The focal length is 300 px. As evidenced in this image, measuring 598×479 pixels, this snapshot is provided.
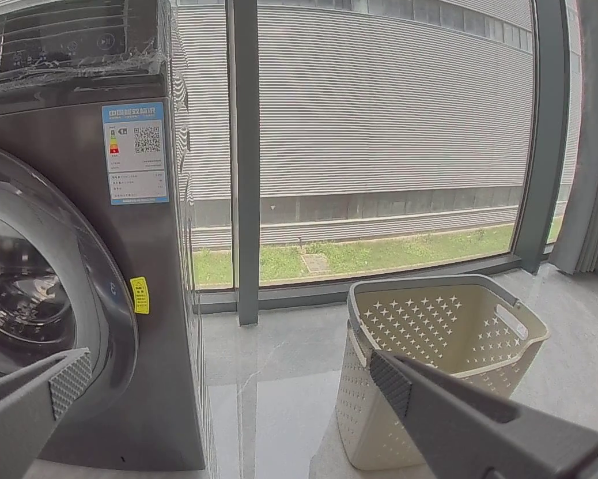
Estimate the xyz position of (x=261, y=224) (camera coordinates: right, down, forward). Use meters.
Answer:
(-0.128, -0.051, 1.030)

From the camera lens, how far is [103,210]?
0.929ft

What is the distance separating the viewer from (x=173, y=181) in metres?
0.299

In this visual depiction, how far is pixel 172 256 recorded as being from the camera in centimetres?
32.9

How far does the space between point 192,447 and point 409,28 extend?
4.410ft

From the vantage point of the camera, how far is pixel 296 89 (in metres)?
0.875

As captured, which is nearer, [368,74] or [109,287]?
[109,287]

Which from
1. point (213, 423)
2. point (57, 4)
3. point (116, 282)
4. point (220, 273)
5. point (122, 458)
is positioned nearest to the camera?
point (57, 4)

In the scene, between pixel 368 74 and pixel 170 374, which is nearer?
pixel 170 374

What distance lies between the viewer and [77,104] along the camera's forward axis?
0.752 feet

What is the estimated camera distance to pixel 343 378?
68.0 cm

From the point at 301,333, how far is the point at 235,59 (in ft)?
2.870

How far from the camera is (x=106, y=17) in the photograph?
8.12 inches

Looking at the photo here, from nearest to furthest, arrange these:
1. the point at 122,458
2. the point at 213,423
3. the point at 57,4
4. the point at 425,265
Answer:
the point at 57,4 < the point at 122,458 < the point at 213,423 < the point at 425,265

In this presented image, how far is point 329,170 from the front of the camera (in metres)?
1.026

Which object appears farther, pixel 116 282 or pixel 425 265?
pixel 425 265

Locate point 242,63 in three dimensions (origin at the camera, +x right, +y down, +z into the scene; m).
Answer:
(-0.133, -0.472, 0.710)

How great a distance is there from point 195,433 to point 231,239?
2.108 ft

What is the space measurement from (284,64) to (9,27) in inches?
30.45

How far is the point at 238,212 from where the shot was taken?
2.842 ft

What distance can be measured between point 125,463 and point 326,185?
0.974 m

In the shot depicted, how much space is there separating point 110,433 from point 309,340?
66.5 centimetres

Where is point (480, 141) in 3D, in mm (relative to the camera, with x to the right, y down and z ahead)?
(798, -391, 1199)
